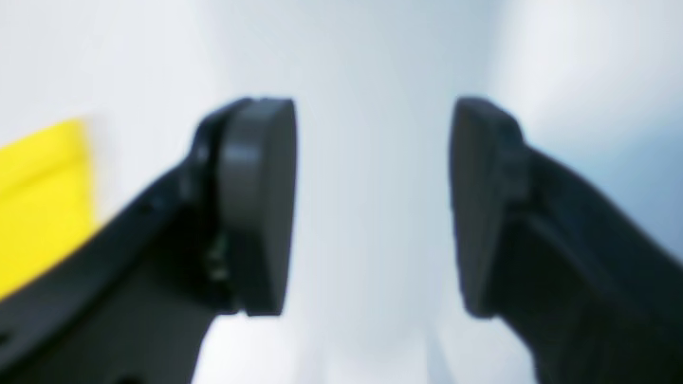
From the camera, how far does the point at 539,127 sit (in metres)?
0.20

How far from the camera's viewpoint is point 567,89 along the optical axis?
0.19 m

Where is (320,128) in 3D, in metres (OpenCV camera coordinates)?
(-0.009, -0.027, 0.217)

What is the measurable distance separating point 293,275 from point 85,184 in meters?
0.11

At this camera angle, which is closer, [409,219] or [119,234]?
[119,234]

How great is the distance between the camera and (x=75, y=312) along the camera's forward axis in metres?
0.06

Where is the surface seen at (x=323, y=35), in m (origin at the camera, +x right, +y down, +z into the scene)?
(-0.007, -0.068, 0.224)

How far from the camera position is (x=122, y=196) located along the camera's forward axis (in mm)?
234

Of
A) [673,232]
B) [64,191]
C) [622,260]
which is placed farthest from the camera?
[64,191]

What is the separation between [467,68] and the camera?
20.6 cm

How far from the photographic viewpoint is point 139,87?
0.24m

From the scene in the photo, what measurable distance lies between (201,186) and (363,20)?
0.516 ft

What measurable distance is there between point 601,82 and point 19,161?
259 mm

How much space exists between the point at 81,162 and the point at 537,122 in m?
0.20

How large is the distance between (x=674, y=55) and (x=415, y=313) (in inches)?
5.39

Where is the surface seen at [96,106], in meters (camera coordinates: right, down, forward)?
(-0.114, -0.040, 0.247)

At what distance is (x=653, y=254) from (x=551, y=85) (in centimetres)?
14.5

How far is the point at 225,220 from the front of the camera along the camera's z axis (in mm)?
87

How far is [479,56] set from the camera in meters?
0.20

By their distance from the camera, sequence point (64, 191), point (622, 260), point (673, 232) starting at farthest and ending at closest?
point (64, 191) > point (673, 232) > point (622, 260)

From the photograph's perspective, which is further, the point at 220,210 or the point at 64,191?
the point at 64,191

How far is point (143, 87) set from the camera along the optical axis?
0.794 feet
